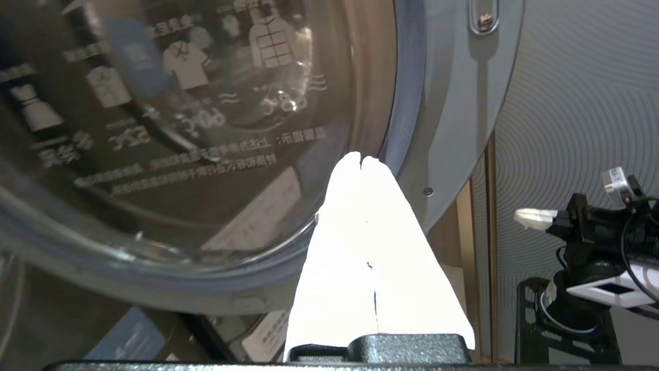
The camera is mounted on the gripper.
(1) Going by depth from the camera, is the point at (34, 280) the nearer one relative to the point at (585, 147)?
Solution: yes
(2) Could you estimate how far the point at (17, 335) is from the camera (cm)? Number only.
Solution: 40
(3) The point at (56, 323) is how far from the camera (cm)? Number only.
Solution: 43
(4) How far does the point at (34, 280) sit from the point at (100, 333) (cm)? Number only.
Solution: 12
